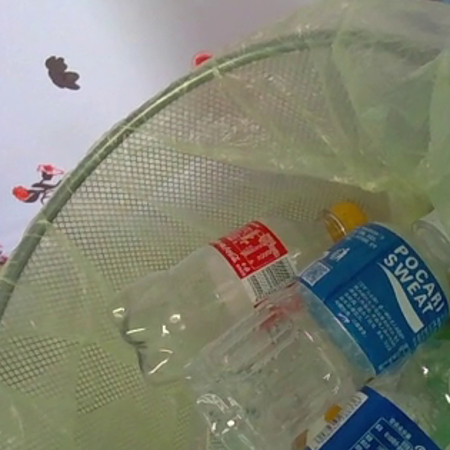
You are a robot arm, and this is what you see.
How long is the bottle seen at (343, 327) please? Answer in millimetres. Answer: Approximately 139 mm
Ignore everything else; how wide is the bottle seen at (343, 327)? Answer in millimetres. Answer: Approximately 56 mm
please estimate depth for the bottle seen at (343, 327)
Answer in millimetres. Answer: Approximately 245 mm
